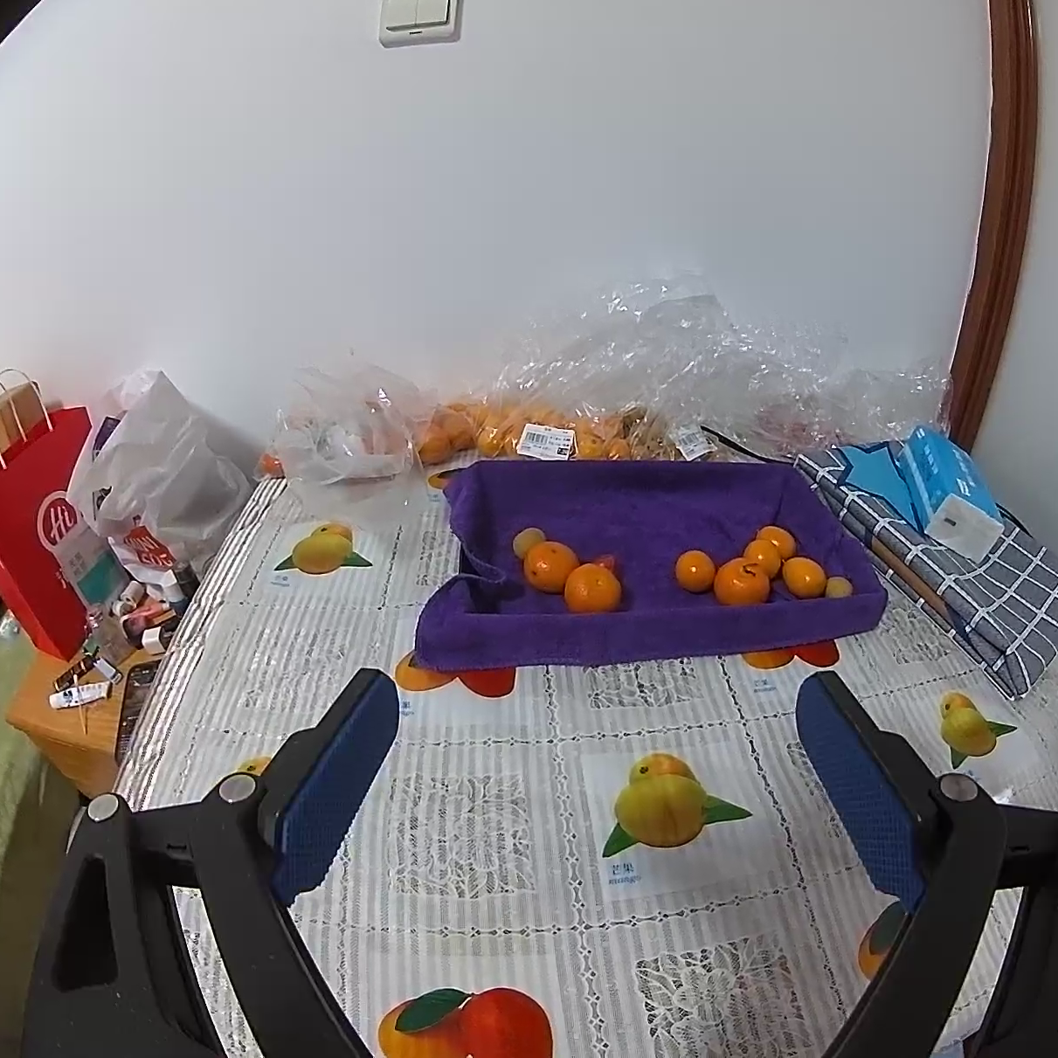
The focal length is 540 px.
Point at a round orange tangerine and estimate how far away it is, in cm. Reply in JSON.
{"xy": [739, 583], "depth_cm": 38.6}
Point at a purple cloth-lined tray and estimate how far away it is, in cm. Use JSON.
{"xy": [632, 511], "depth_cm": 50.4}
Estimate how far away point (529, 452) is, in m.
0.561
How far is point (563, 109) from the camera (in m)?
0.453
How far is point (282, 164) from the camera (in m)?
0.426
